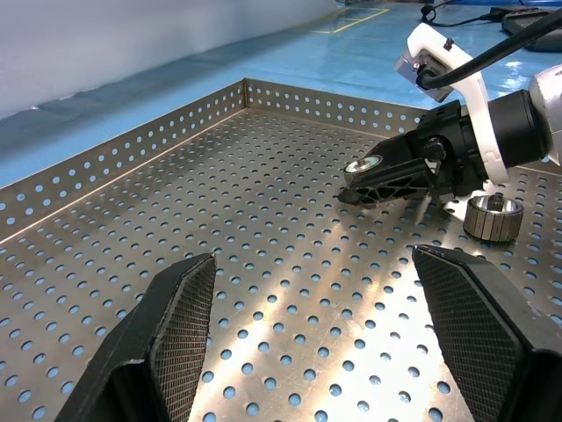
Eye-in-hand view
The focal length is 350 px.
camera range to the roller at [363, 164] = 28cm
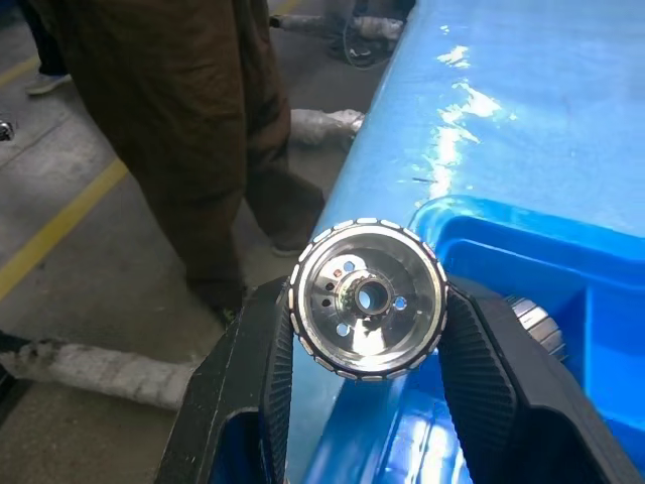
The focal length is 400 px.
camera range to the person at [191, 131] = 58cm
